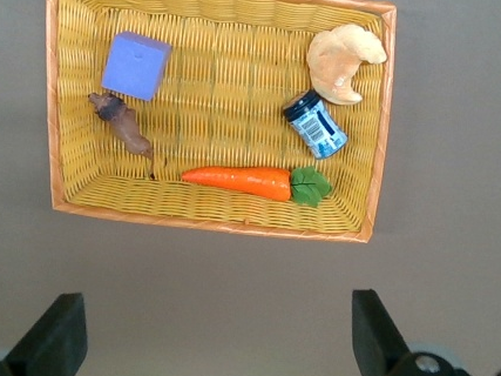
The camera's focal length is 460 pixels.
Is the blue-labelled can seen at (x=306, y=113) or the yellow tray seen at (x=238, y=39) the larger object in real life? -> yellow tray
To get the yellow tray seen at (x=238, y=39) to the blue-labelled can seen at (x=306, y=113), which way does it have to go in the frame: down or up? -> down
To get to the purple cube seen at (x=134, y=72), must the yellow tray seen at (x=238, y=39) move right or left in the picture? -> left
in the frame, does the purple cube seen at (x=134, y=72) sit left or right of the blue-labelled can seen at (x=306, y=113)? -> left
